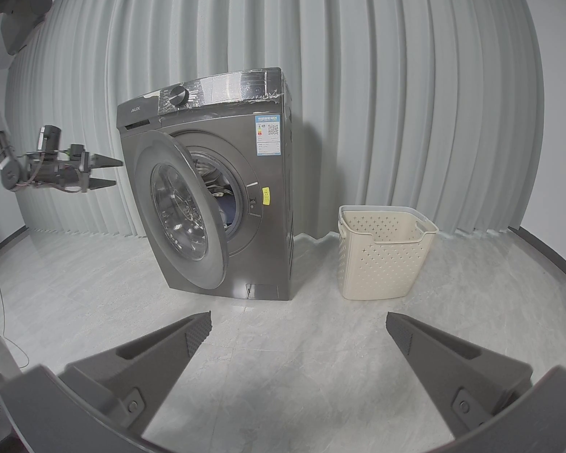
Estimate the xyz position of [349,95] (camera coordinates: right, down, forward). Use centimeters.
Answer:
(35.2, -71.0, 85.5)

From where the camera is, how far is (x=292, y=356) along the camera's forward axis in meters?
0.57

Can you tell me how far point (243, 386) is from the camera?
1.585 ft

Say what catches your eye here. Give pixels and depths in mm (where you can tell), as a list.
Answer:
- basket [380, 250]: 630 mm
- machine [213, 189]

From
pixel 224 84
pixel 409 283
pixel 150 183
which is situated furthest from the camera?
pixel 409 283

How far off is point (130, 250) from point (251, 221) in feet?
3.88

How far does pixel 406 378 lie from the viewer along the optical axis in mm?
435

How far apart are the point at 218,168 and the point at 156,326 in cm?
70.2

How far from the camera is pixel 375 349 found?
0.55 metres

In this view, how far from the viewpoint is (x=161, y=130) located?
0.49 meters

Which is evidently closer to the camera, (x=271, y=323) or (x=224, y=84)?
(x=224, y=84)

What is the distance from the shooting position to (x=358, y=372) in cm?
49.3

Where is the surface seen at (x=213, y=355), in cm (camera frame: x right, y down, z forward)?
(-25.1, 45.9, 57.7)

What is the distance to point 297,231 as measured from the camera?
48.97 inches

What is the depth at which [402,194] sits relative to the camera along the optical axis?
1058 millimetres

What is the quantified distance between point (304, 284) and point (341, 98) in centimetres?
100.6

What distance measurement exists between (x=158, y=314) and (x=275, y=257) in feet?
2.00

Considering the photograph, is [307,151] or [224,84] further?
[307,151]
